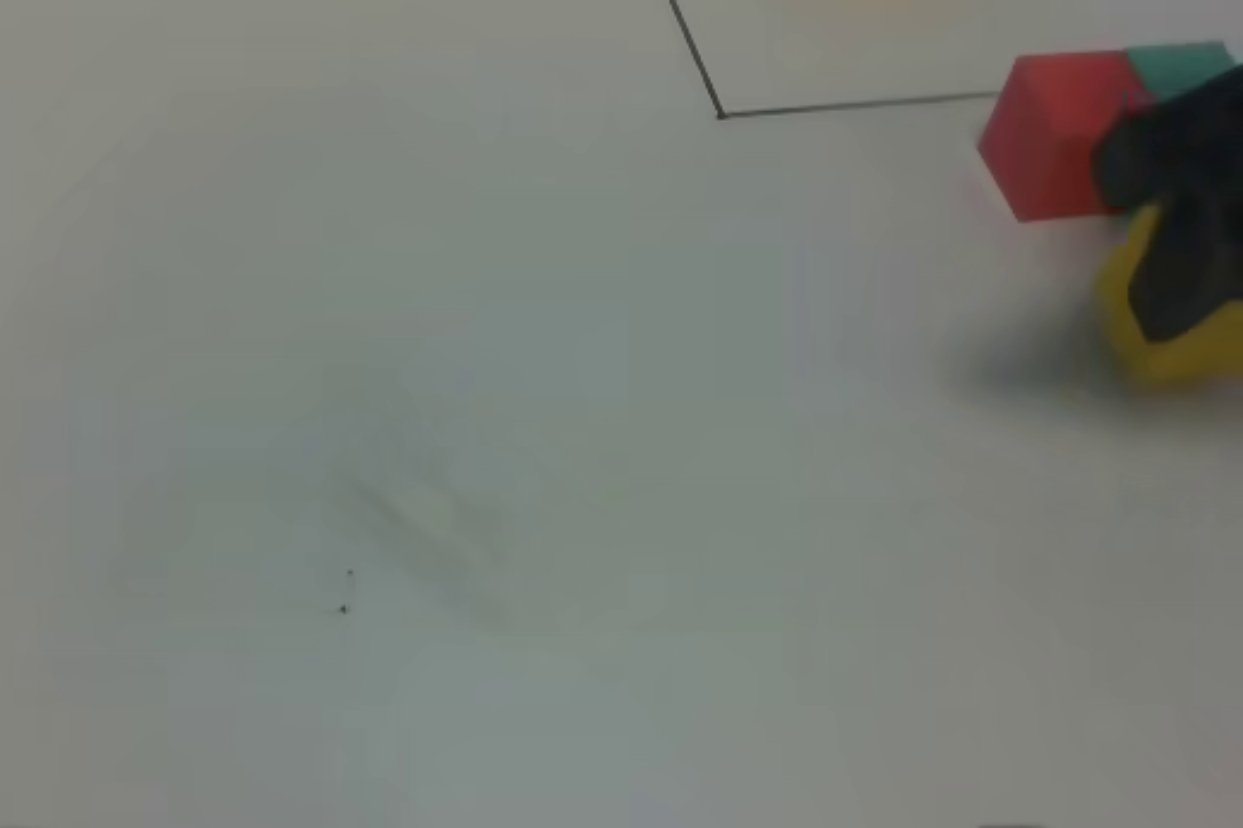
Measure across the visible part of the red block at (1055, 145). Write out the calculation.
Actual size ≈ 5.8 cm
Edge pixels: (1028, 220), (1090, 54)
Apparent size = sqrt((1090 - 1028)^2 + (220 - 54)^2) = 177 px
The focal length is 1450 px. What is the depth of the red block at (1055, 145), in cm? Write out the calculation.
Depth = focal length * actual size / apparent size = 1450 * 5.8 / 177 = 47.5 cm
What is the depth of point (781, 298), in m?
0.475
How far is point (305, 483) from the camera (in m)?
0.418
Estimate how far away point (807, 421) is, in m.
0.446
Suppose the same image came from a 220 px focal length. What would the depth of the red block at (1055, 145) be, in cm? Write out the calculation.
Depth = focal length * actual size / apparent size = 220 * 5.8 / 177 = 7.2 cm
